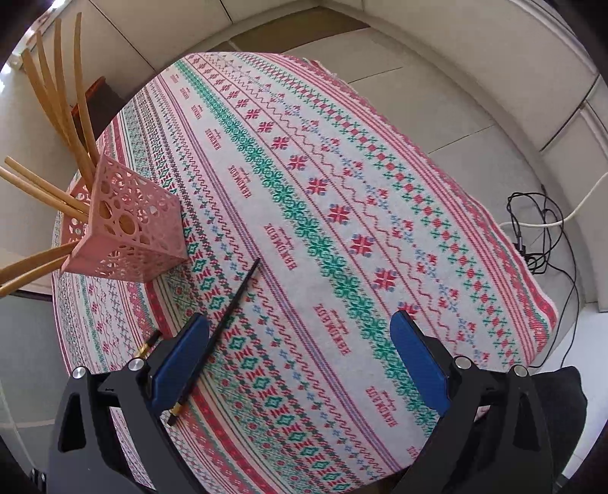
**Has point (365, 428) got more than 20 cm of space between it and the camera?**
No

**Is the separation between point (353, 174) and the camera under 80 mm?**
No

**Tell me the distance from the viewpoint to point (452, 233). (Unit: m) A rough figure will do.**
About 0.15 m

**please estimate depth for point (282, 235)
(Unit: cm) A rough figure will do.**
About 18 cm

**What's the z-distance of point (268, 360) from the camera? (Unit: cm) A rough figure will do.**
About 16 cm

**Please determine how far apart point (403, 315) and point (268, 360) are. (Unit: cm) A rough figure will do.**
About 11 cm

